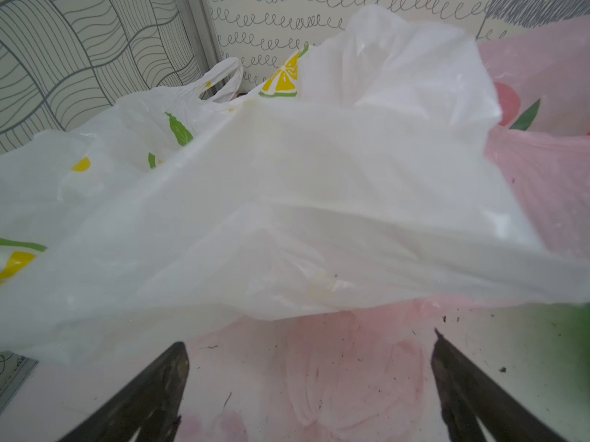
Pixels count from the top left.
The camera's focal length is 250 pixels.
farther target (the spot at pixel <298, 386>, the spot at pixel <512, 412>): The spot at pixel <298, 386>.
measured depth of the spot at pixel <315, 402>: 185mm.
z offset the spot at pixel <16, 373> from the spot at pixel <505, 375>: 36mm.
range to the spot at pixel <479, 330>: 199mm.
